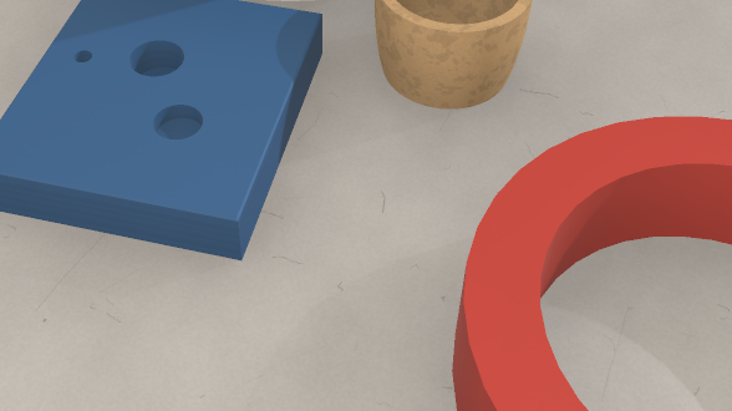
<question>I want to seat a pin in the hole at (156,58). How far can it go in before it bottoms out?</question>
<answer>0.01 metres</answer>
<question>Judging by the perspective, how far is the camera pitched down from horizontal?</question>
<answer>49 degrees</answer>
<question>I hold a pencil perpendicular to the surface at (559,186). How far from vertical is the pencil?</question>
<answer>0 degrees</answer>
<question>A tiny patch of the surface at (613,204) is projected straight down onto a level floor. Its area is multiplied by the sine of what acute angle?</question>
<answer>0 degrees</answer>
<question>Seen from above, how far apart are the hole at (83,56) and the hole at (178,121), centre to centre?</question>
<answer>0.03 metres</answer>
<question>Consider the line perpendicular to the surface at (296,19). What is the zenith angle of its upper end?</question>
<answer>0 degrees</answer>
